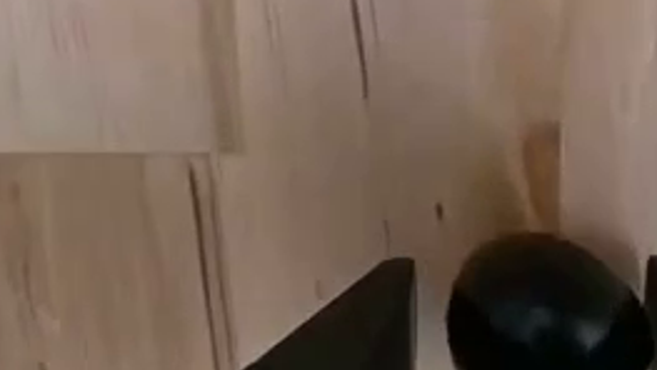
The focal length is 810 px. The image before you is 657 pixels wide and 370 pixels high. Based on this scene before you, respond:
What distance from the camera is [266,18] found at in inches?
4.44

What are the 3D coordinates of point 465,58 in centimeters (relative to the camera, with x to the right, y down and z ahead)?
(1.9, -1.7, 10.7)

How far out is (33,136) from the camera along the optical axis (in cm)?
12.6

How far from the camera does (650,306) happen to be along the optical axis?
97 mm

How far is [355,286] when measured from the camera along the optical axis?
0.096 metres

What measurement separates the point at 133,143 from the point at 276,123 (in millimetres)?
21

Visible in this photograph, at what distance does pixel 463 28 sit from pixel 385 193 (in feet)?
0.083

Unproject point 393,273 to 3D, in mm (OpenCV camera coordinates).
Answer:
(8, 11, 100)

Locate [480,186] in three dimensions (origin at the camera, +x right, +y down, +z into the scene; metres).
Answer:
(0.021, 0.000, 0.111)

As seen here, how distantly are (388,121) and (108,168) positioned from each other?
0.042 metres

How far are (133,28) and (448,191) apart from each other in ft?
0.162

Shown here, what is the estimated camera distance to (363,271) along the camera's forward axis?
0.387 ft

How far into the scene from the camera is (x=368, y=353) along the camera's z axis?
7.7 cm

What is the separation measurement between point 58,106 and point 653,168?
84 mm

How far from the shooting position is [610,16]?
101 millimetres

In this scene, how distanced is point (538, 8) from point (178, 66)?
0.165 ft

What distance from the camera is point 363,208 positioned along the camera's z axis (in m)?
0.116

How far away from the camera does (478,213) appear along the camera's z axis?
0.112 metres

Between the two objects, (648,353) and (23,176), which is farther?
(23,176)

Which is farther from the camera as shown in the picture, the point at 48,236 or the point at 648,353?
the point at 48,236
